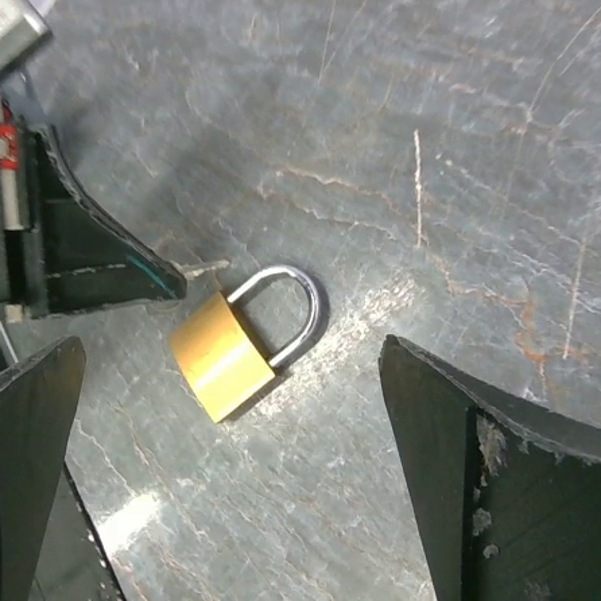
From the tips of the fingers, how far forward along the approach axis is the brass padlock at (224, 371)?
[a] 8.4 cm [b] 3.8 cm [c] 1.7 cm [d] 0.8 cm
[a] 8.4 cm
